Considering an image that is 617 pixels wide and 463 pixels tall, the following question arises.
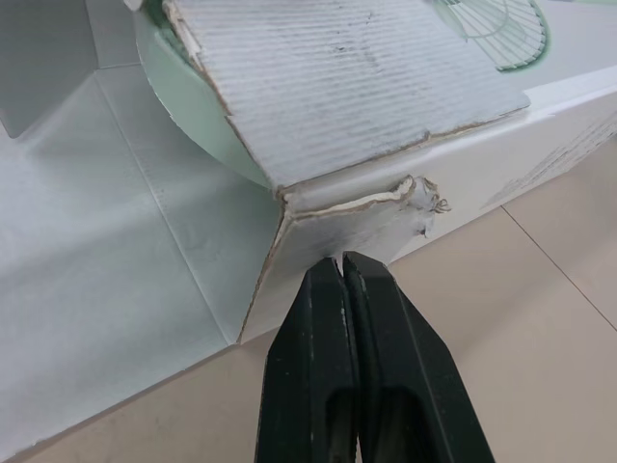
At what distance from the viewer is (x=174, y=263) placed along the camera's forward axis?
5.78 inches

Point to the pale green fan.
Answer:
[184,110]

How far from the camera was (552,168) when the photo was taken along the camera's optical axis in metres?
0.20

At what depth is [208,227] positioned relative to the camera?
0.521 ft

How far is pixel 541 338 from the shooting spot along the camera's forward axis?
17.9cm

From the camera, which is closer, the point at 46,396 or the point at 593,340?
the point at 46,396

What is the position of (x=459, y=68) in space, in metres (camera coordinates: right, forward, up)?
(0.041, 0.104, 0.044)

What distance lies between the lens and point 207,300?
0.14 m

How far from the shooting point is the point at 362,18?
0.10m

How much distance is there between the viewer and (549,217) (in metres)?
0.23

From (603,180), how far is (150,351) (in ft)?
0.99

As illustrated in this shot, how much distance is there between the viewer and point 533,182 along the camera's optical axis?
212 millimetres

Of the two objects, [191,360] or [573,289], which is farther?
[573,289]

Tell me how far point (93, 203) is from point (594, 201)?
0.954 feet

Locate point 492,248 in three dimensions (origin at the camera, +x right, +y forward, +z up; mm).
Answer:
(95, 199, -9)

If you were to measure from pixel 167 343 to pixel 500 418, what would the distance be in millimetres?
134

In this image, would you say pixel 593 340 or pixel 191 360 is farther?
pixel 593 340
